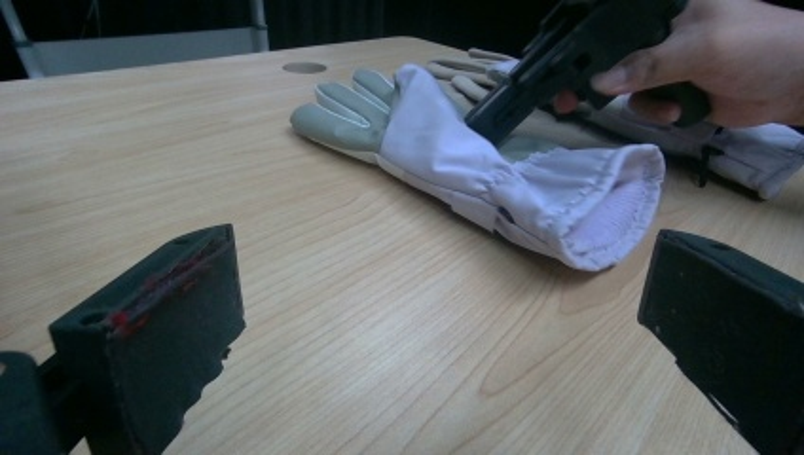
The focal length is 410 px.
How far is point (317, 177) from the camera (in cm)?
26.2
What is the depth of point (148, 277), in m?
0.064
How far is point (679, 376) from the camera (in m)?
0.155
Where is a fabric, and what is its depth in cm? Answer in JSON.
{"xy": [566, 201], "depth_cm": 19.9}
